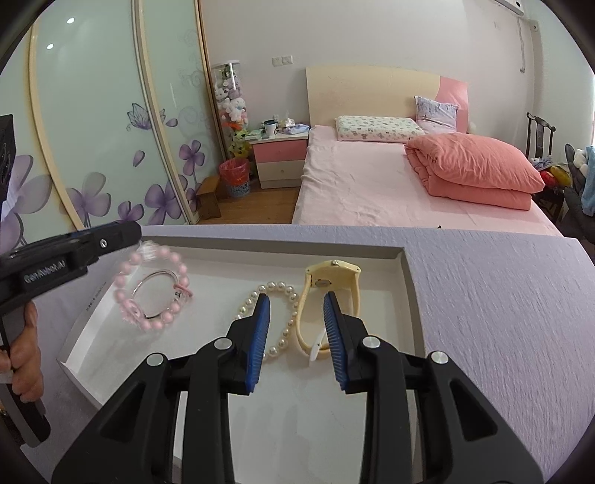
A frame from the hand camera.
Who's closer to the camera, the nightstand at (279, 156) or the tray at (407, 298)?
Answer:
The tray.
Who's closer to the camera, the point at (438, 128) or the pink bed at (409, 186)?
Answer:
The pink bed at (409, 186).
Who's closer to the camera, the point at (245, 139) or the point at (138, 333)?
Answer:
The point at (138, 333).
